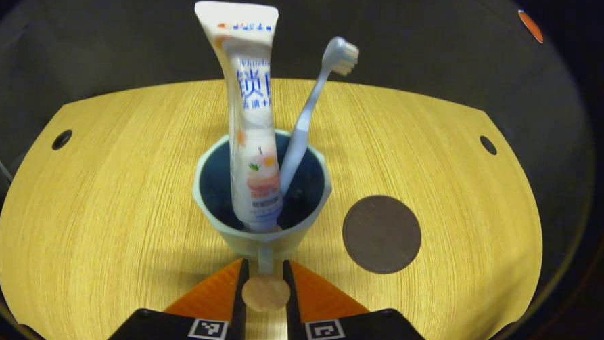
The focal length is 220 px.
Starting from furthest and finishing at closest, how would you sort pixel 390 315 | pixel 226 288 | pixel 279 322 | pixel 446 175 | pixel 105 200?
pixel 446 175
pixel 105 200
pixel 279 322
pixel 226 288
pixel 390 315

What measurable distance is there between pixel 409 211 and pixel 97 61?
0.579 meters

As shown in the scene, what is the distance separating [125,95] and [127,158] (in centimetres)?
20.5

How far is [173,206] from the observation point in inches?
7.53

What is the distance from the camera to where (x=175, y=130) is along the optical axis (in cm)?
25.3

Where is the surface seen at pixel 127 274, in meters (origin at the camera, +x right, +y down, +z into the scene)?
(-0.165, 0.121, 0.136)

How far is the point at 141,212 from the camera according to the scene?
17.9cm

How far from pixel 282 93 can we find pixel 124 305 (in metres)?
0.388

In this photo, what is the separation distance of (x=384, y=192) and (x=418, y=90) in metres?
0.298

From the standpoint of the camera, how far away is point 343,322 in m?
0.066

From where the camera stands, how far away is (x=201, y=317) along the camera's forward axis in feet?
0.212

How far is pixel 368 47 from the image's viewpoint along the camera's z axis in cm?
28.6

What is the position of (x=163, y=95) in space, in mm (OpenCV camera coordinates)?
(-235, -151, 299)

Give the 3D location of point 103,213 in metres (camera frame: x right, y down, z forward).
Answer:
(-0.224, 0.059, 0.166)

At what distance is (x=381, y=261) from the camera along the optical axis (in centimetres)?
18.4

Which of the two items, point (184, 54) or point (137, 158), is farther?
point (184, 54)

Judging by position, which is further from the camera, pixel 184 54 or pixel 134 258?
pixel 184 54

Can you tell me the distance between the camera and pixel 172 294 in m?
0.139

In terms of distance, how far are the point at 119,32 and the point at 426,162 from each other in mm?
531

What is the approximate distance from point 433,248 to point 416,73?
13.23 inches

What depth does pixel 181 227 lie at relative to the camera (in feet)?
0.591

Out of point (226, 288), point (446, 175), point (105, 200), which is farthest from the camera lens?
point (446, 175)

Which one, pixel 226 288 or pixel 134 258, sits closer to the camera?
pixel 226 288
